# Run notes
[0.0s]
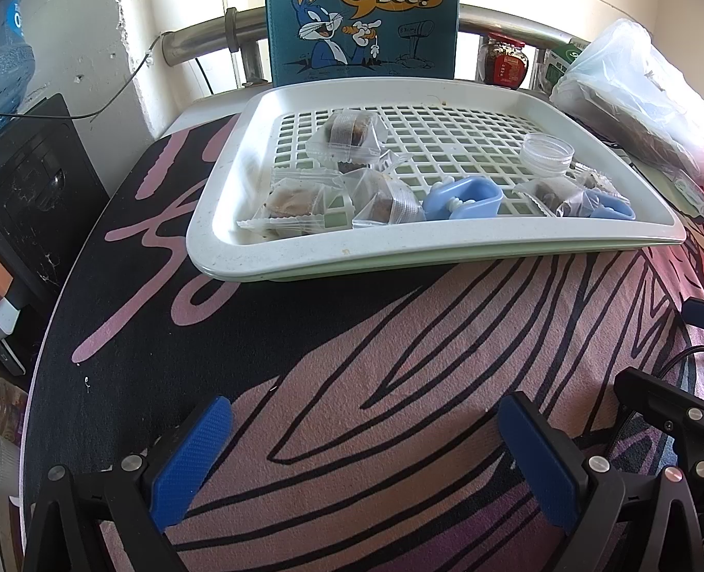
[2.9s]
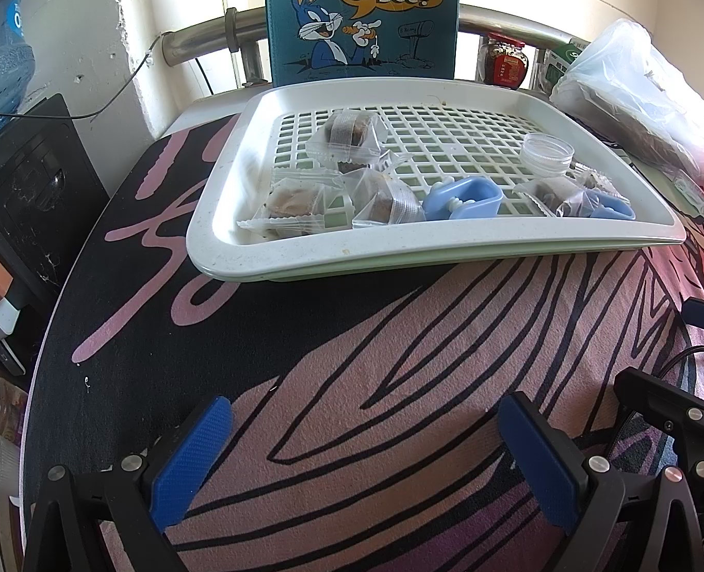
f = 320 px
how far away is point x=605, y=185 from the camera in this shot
Close to 16.1 cm.
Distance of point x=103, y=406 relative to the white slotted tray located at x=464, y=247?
About 17.5 cm, straight-line.
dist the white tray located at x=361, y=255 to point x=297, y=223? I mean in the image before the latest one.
Around 4.0 cm, point to point.
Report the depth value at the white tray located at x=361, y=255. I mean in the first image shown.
10.9 cm.
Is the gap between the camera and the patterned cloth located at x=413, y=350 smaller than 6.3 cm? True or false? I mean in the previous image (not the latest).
false
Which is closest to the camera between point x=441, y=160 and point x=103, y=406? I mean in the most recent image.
It's point x=103, y=406.
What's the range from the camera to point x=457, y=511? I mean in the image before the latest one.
8.3 cm.
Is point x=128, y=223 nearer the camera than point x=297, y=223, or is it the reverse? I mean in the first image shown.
Point x=297, y=223 is nearer.
